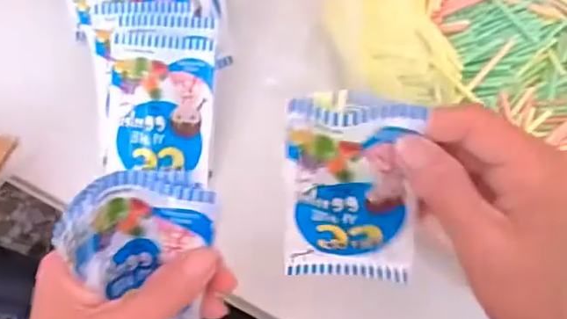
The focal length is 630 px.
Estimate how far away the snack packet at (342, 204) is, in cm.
30.5
